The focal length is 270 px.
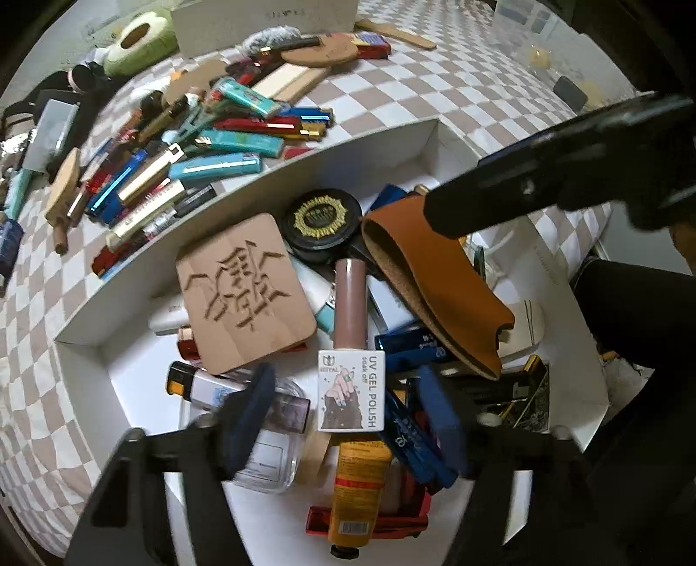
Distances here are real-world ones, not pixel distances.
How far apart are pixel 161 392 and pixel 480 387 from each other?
0.195 metres

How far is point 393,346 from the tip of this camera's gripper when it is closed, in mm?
27

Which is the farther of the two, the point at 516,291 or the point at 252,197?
the point at 516,291

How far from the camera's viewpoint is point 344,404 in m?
0.113

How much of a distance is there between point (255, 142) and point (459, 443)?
0.778 ft

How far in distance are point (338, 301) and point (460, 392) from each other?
0.071 metres

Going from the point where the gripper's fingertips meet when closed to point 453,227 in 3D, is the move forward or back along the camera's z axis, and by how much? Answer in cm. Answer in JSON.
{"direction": "back", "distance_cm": 5.2}

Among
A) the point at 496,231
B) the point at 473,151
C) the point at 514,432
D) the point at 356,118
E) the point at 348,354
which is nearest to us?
the point at 514,432

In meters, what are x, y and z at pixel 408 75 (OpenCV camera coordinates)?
(0.080, -0.285, 0.246)

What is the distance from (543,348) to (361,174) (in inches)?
7.59

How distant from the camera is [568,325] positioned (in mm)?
146

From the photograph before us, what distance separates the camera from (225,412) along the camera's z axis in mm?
75

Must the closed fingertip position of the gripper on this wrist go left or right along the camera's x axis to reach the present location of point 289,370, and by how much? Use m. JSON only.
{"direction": "left", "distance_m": 0.032}

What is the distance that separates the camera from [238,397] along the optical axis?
0.084 meters

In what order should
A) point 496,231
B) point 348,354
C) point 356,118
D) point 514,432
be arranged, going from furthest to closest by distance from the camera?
1. point 356,118
2. point 496,231
3. point 348,354
4. point 514,432

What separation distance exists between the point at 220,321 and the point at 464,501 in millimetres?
200

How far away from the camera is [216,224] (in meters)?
0.133

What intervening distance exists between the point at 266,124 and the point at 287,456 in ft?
0.816

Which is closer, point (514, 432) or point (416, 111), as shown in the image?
point (514, 432)

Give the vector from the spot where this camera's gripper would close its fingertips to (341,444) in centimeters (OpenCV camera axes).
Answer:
(-0.2, 4.5, 0.1)

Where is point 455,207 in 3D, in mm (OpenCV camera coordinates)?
(34, -28, 73)

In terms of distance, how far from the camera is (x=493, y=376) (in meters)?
0.120

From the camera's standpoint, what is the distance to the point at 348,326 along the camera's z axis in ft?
0.412

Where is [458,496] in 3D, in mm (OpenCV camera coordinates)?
(79, 139, 138)

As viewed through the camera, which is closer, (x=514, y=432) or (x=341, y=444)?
(x=514, y=432)

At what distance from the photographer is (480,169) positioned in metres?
0.062

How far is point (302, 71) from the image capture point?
0.216 metres
